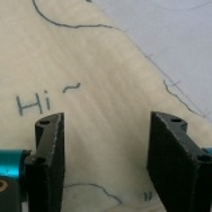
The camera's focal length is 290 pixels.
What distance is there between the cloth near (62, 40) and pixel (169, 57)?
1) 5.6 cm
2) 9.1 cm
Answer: 1
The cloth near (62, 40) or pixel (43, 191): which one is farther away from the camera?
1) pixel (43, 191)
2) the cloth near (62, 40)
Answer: 2
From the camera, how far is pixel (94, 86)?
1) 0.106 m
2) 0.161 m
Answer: 1
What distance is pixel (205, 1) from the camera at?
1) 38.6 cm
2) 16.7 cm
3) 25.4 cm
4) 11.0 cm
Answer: 2
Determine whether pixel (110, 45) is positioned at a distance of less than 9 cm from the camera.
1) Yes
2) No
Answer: 2
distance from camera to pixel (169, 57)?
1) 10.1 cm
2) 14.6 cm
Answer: 2
